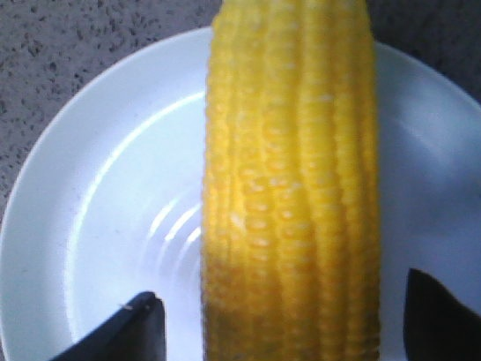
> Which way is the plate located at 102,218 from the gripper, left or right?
left
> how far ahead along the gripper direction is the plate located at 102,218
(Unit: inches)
1.9in
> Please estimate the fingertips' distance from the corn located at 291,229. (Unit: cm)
3.3cm
